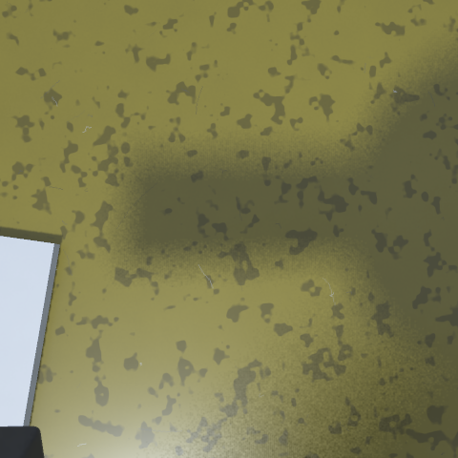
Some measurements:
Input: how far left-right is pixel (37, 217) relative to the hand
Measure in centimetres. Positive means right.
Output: -9.1
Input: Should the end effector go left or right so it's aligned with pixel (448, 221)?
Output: right
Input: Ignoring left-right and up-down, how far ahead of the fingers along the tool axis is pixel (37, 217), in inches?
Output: 4.3
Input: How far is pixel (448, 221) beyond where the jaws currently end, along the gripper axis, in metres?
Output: 0.112
